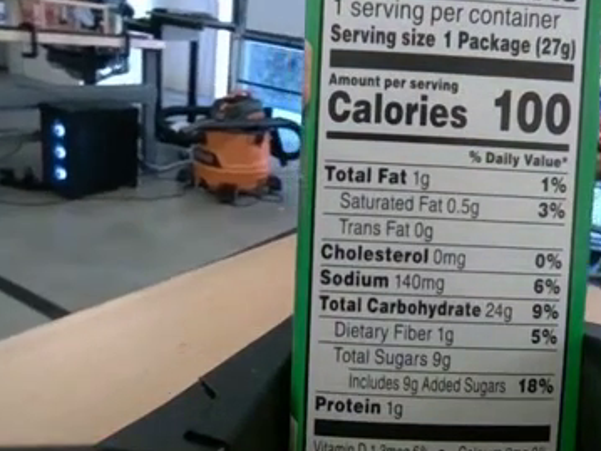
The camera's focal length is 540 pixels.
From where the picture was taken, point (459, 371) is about 7.6 centimeters away.
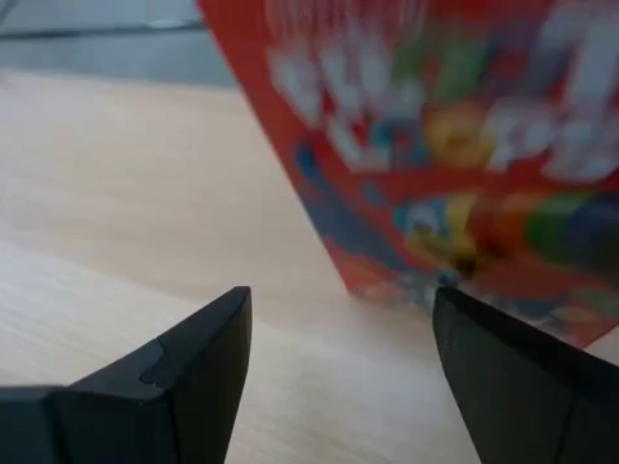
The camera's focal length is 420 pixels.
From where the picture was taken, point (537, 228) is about 7.2 centimeters away.
